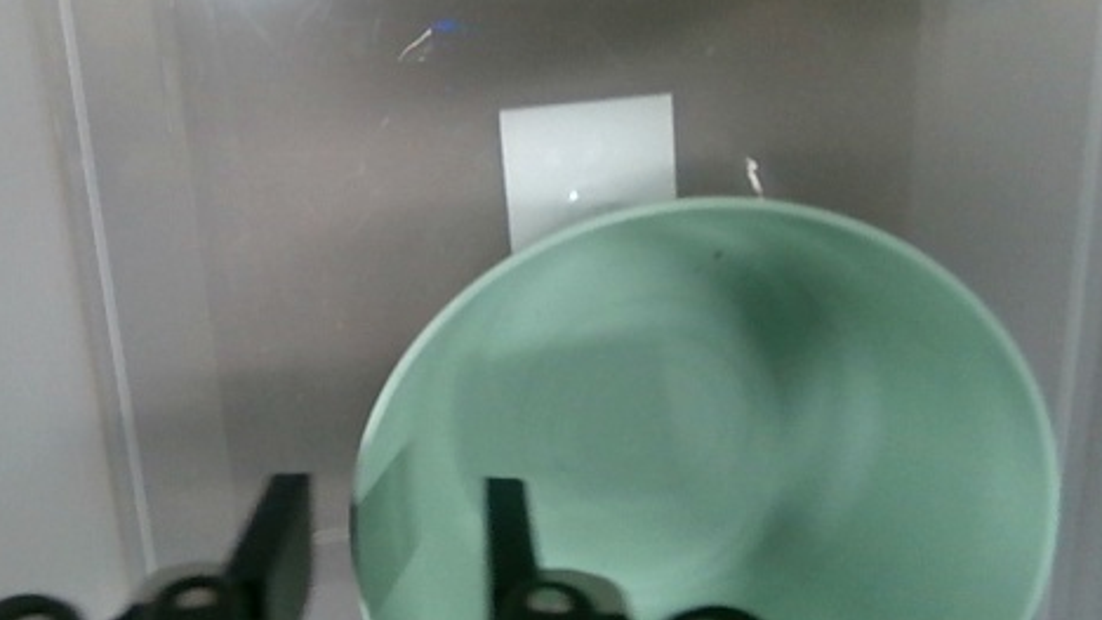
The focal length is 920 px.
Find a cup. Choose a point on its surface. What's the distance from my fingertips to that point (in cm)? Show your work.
Where the fingertips would meet: pixel (395, 563), depth ≈ 16.4 cm
Cup: pixel (752, 406), depth ≈ 20.2 cm
Ahead = object depth − fingertip depth = 20.2 − 16.4 = 3.8 cm
Right of the fingertips ≈ 7.7 cm
Down from the fingertips ≈ -2.0 cm
Total distance = √(ahead² + right² + down²) = √(3.8² + 7.7² + (-2.0)²) = 8.8 cm
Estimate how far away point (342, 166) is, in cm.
19.0
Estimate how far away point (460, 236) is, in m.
0.193
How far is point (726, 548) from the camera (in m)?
0.210
